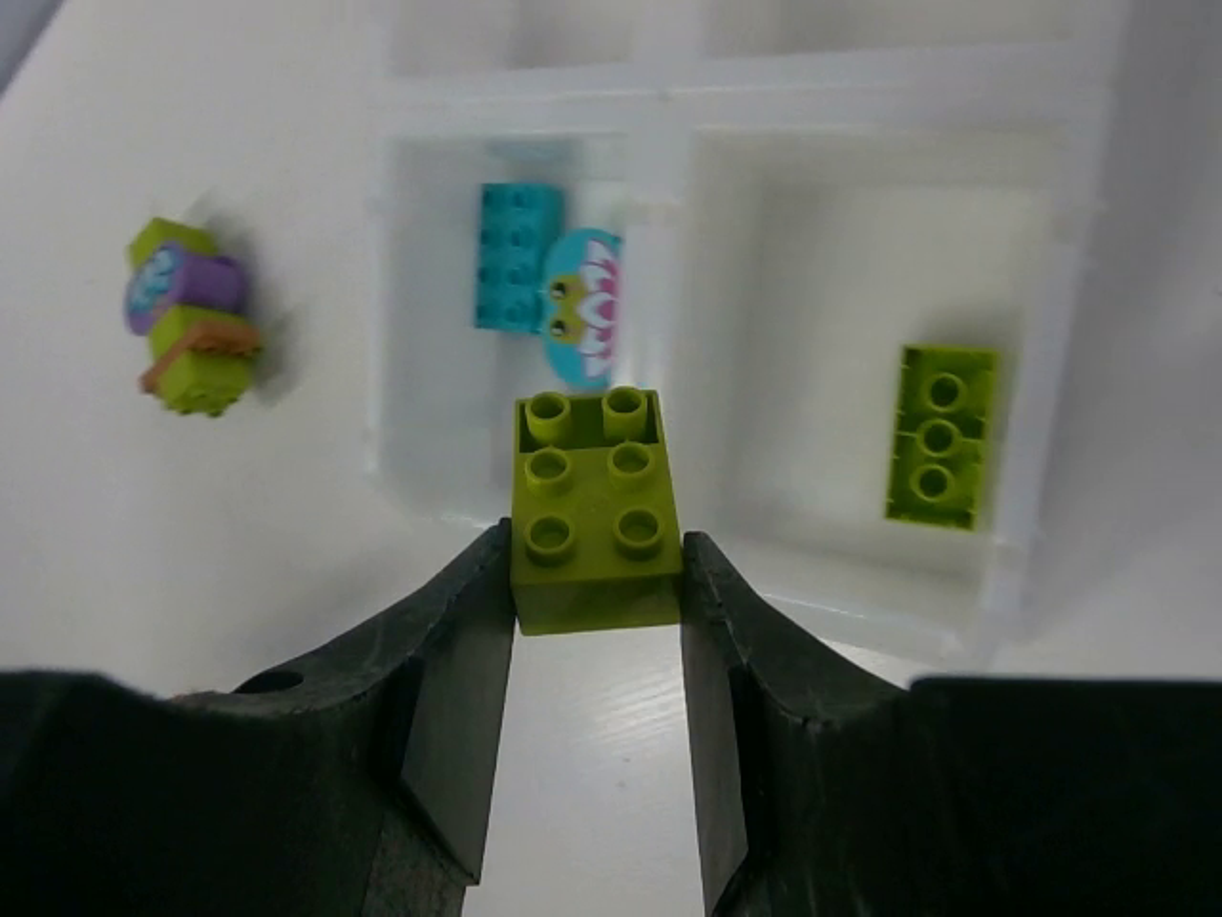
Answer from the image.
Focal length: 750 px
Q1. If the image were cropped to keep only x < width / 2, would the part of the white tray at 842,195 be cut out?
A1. Yes.

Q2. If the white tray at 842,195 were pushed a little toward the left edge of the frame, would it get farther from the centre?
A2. No.

